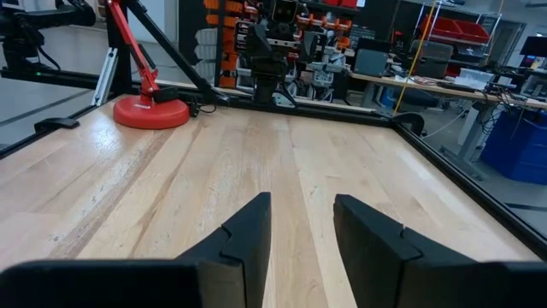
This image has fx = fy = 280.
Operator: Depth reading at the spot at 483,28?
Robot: 372.8 centimeters.
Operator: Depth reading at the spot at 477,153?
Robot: 309.7 centimeters.
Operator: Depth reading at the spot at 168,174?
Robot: 40.3 centimeters.
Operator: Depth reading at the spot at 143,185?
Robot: 37.0 centimeters.
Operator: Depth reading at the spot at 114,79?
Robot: 66.4 centimeters.
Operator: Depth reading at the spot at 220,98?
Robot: 70.7 centimeters.
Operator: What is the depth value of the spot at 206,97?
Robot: 71.2 centimeters.
